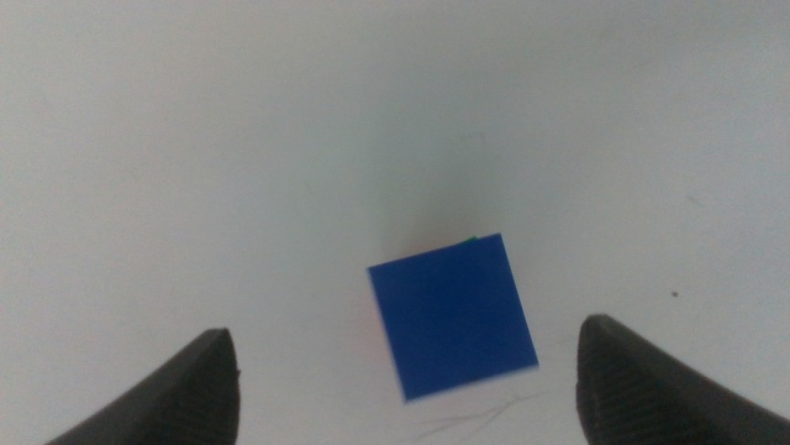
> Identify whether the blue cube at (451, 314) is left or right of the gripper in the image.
Right
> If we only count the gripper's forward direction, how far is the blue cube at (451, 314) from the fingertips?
8.1 cm
